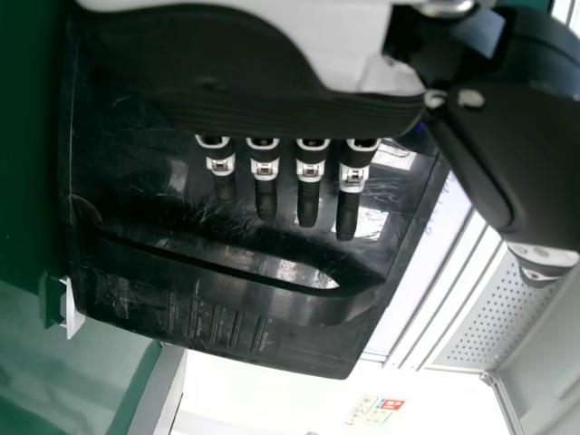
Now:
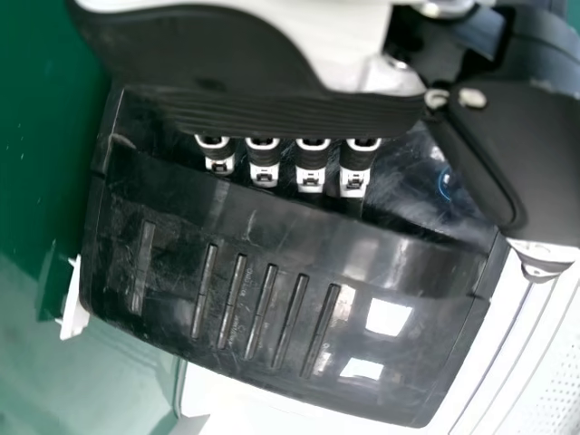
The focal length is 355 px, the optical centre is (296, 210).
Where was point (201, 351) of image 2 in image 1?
[177, 339]
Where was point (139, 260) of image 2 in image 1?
[119, 284]
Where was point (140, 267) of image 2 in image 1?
[121, 289]
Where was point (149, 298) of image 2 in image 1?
[133, 308]
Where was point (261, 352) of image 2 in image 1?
[220, 338]
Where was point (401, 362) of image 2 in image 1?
[322, 341]
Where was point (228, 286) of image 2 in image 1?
[190, 300]
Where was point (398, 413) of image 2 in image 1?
[324, 371]
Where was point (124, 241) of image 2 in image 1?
[104, 271]
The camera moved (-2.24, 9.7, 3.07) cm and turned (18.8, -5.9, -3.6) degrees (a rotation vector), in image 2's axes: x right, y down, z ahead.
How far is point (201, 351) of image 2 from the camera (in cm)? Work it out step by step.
Same point in image 1: (177, 339)
Lens distortion: too large to triangulate
Depth by eye ≈ 19.7 cm
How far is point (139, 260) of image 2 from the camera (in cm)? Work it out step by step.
Same point in image 1: (119, 284)
Lens distortion: too large to triangulate
Depth by eye ≈ 19.8 cm
